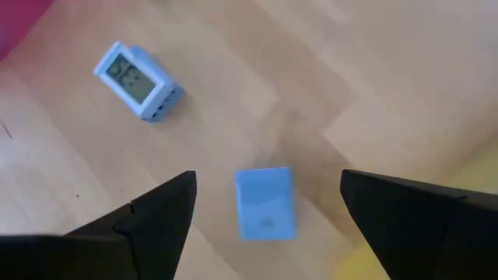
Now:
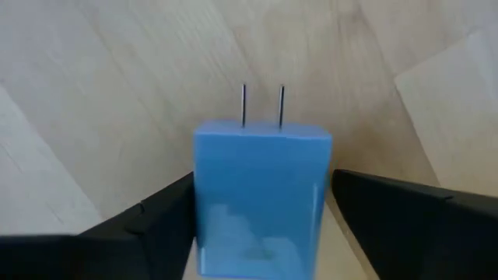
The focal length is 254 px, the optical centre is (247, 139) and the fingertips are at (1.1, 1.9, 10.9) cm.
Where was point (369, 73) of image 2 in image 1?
[309, 135]
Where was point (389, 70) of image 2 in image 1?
[318, 131]
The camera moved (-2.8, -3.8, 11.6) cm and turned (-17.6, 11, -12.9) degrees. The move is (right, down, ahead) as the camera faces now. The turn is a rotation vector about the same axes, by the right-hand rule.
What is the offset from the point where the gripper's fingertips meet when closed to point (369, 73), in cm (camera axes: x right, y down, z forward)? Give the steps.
In image 1: (309, 135)
Lens distortion: small
Corrected for the turn = (309, 135) rotated by (17.6, -11, 12.9) degrees = (269, 65)
Parallax in x = 269 - 369 = -100 px
Pixels from centre = 269 - 247 = 22 px
Depth = (focal length × move right - pixels from centre × move ahead) / parallax = (254 × (-2.8) - 22 × 11.6) / (-100) = (-711.2 - 255.2) / (-100) = -966.4 / (-100) = 9.7 cm
Right of the camera = (x - centre x) × depth / focal length = (369 - 247) × 9.7 / 254 = 4.7 cm
Down from the camera = (y - centre y) × depth / focal length = (73 - 139) × 9.7 / 254 = -2.5 cm
From the fingertips = (right, down, depth) - fingertips = (4.7, -2.5, 9.7) - (1.1, 1.9, 10.9) = (3.6, -4.4, -1.2) cm
If I closed now, would that point be between the fingertips? no
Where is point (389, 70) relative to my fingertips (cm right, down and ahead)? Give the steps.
In image 1: (318, 131)
Lens distortion: small
Corrected for the turn = (318, 131) rotated by (17.6, -11, 12.9) degrees = (279, 63)
Parallax in x = 279 - 389 = -110 px
Pixels from centre = 279 - 247 = 32 px
Depth = (focal length × move right - pixels from centre × move ahead) / parallax = (254 × (-2.8) - 32 × 11.6) / (-110) = (-711.2 - 371.2) / (-110) = -1082.4 / (-110) = 9.8 cm
Right of the camera = (x - centre x) × depth / focal length = (389 - 247) × 9.8 / 254 = 5.5 cm
Down from the camera = (y - centre y) × depth / focal length = (70 - 139) × 9.8 / 254 = -2.7 cm
From the fingertips = (right, down, depth) - fingertips = (5.5, -2.7, 9.8) - (1.1, 1.9, 10.9) = (4.4, -4.6, -1.1) cm
If I closed now, would that point be between the fingertips? no
